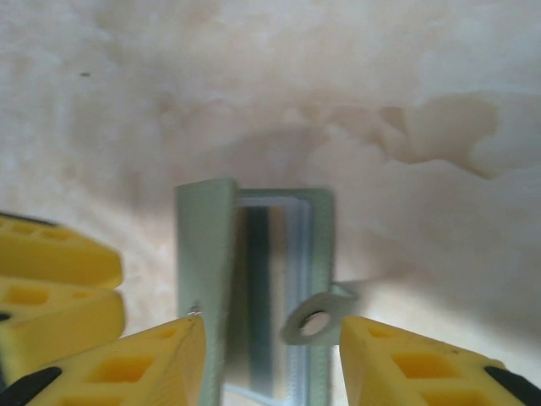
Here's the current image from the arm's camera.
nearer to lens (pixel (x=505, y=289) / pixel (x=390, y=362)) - pixel (x=390, y=362)
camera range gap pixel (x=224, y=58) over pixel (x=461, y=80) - 56 millimetres
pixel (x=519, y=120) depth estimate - 107 millimetres
